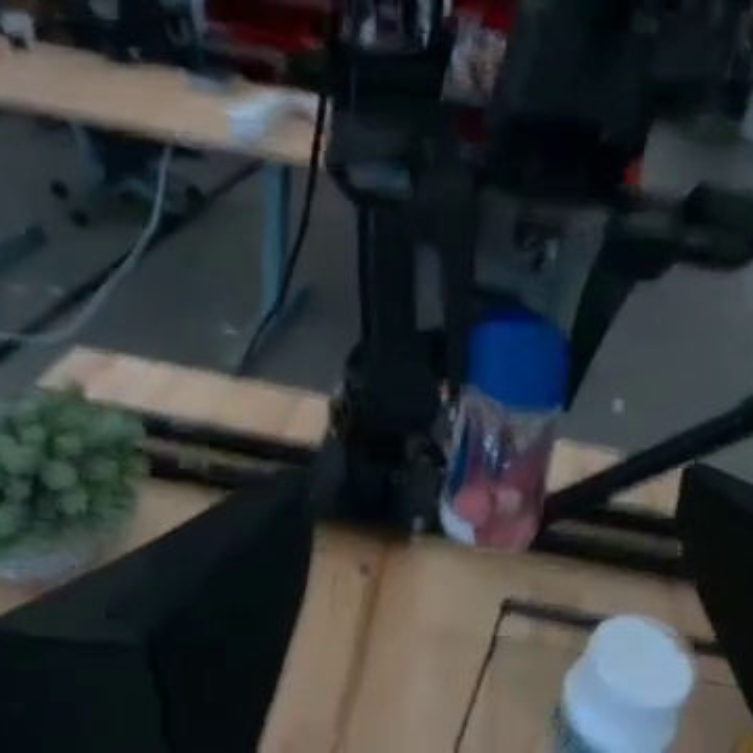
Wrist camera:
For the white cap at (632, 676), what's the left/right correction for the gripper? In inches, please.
2.5 in right or so.

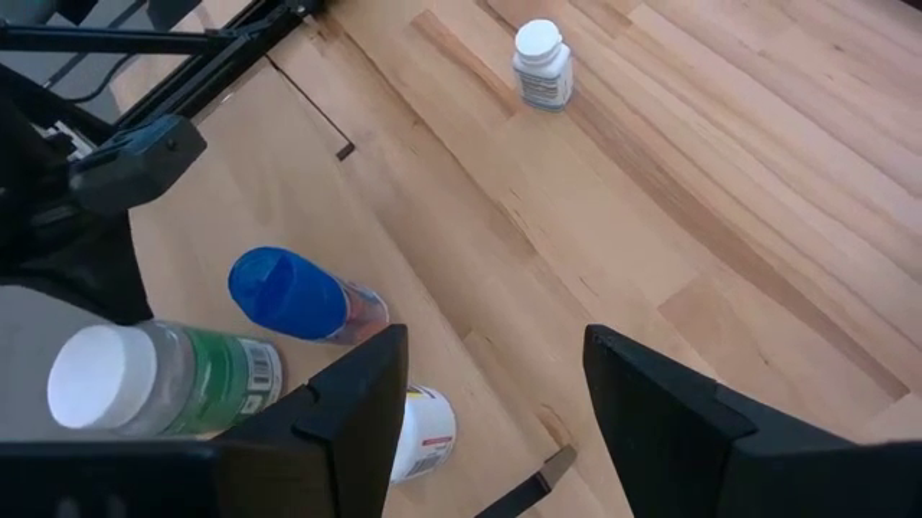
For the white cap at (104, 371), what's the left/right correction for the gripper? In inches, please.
7.1 in left or so.

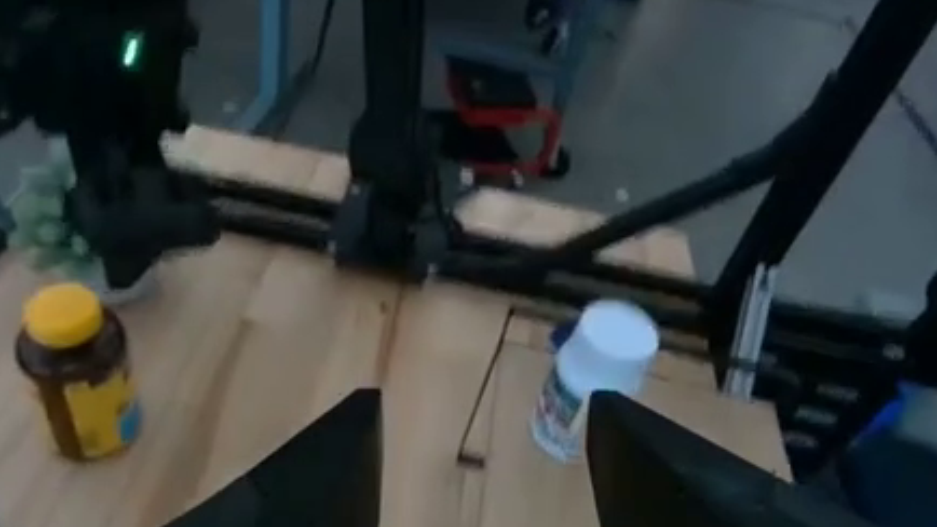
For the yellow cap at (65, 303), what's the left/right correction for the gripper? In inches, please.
10.2 in left or so.

